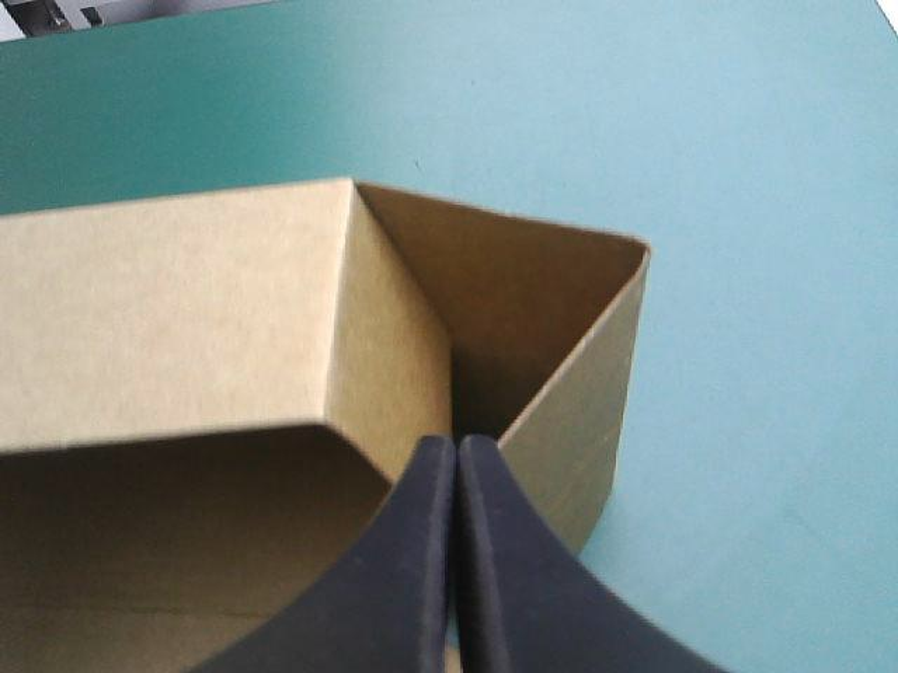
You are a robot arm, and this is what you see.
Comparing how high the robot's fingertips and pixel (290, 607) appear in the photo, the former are higher.
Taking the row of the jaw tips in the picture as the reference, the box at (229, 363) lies above it.
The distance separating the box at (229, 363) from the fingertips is 10.3 cm.
